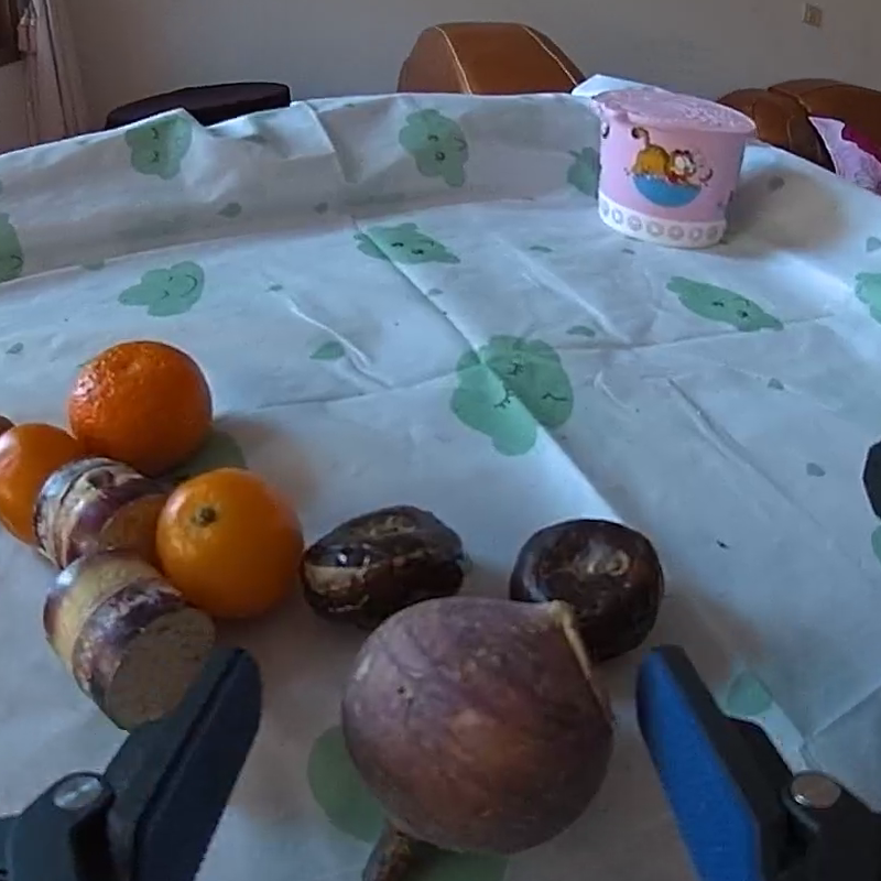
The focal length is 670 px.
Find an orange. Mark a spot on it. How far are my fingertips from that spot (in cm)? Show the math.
Where the fingertips would meet: at (446, 659), depth ≈ 13.1 cm
Orange: at (230, 547), depth ≈ 13.9 cm
Forward = object depth − fingertip depth = 13.9 − 13.1 = 0.8 cm
Right of the fingertips ≈ -4.6 cm
Down from the fingertips ≈ -2.1 cm
Total distance = √(forward² + right² + down²) = √(0.8² + (-4.6)² + (-2.1)²) = 5.1 cm
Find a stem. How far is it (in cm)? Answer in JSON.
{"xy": [395, 856], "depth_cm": 11.1}
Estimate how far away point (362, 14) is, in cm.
191.0
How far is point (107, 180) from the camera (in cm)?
33.2
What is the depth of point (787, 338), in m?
0.290
